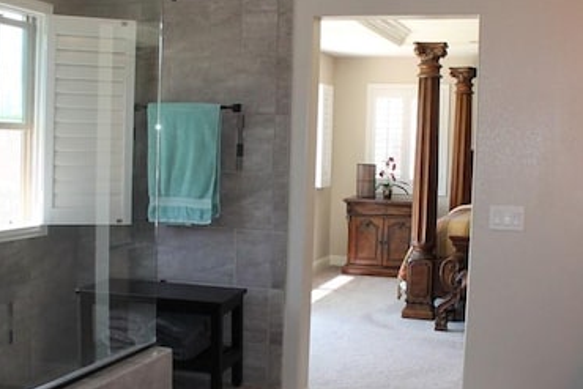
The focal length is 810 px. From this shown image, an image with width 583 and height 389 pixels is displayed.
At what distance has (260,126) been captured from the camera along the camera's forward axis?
428 centimetres

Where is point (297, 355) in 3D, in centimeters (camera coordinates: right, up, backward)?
(3, -85, -431)

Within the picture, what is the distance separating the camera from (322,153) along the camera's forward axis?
892 centimetres

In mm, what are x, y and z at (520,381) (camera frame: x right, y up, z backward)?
(1117, -914, -4022)

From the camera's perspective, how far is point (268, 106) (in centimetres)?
426

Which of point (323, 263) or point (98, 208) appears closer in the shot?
point (98, 208)

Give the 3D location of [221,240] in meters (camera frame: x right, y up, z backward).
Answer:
(-0.38, -0.25, -4.38)

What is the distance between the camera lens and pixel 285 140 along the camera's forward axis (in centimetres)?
423

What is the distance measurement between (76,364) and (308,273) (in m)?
1.81

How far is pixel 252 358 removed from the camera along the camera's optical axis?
171 inches

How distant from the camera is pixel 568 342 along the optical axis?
3.95 metres

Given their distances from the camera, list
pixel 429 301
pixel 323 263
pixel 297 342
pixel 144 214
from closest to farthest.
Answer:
pixel 144 214, pixel 297 342, pixel 429 301, pixel 323 263

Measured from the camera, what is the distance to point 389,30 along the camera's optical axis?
264 inches

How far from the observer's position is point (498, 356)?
4.05 m

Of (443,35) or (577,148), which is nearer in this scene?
(577,148)

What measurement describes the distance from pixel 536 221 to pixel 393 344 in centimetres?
220

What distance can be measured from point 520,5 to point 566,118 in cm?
58

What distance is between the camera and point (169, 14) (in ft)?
14.4

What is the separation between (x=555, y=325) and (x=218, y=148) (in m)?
1.90

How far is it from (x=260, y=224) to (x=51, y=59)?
5.59ft

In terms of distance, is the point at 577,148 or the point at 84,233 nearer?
the point at 84,233

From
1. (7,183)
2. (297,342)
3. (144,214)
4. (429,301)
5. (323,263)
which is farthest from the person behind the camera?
(323,263)

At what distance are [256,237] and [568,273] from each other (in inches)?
61.6
